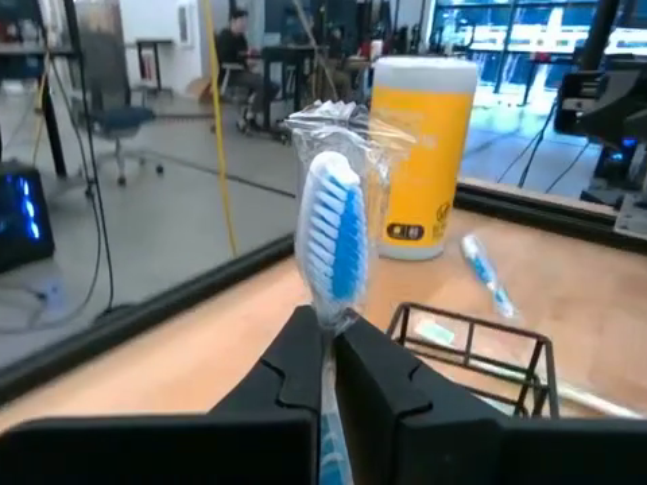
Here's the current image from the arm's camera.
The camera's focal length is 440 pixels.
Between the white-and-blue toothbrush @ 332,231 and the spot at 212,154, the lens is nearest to the white-and-blue toothbrush @ 332,231.
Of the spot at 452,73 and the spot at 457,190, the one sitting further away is the spot at 457,190.
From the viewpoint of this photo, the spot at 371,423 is 0.072 m away.
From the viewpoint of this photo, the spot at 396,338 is 0.379 m away.
